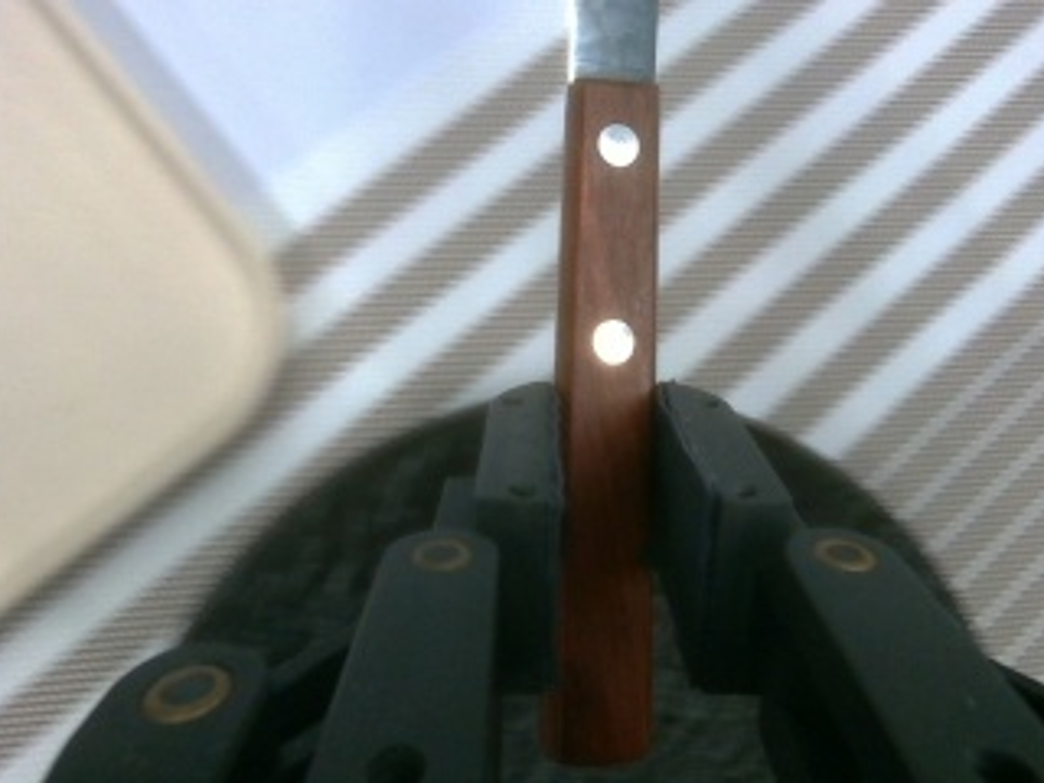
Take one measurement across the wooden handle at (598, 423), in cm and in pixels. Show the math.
True size ≈ 1.1 cm
Endpoints: (563, 423), (651, 424)
Size in pixels = √((651 − 563)² + (424 − 423)²) = 88 px
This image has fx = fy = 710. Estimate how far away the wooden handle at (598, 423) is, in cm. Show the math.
Depth = focal length × true size / size in pixels = 710 × 1.1 / 88 = 8.9 cm
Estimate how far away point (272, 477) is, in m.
0.17
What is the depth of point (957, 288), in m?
0.20
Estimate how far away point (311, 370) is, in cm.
17.6
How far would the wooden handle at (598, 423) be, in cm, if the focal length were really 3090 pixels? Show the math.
Depth = focal length × true size / size in pixels = 3090 × 1.1 / 88 = 38.6 cm
